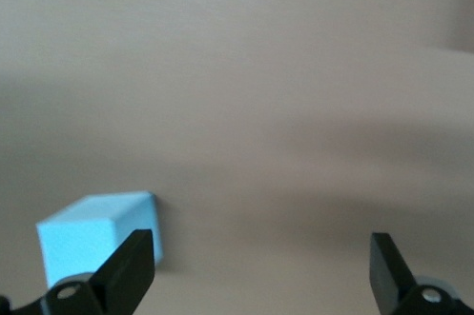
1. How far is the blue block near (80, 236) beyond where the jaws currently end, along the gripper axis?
0.106 m
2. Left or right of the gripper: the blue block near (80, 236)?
Left
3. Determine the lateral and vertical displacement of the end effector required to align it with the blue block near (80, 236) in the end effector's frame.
Left 0.144 m, then down 0.051 m
